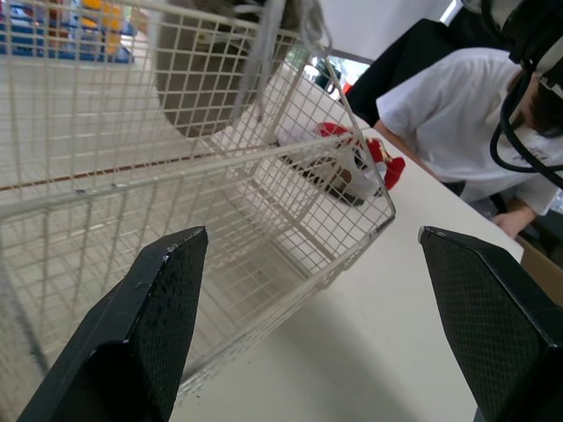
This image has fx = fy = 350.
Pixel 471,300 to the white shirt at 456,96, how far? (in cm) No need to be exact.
Approximately 98 cm.
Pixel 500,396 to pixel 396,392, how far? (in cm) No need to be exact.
Approximately 26 cm.
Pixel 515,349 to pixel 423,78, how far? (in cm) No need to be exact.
Approximately 101 cm.
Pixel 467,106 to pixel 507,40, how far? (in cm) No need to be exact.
Approximately 74 cm.
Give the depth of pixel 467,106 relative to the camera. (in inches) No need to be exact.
Approximately 35 in.
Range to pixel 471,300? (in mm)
Approximately 74 mm.
